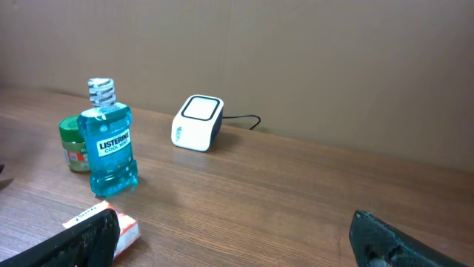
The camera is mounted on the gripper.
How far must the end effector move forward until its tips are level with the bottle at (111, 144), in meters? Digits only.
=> 0.232
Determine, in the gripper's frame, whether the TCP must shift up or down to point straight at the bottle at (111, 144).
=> down
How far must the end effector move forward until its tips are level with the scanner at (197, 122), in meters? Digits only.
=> 0.400
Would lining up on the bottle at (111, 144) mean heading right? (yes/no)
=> No
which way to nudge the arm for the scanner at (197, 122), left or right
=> left
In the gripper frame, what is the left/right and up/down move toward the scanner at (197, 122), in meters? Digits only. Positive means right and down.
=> -0.082, 0.119
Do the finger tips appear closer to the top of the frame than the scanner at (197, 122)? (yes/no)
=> No
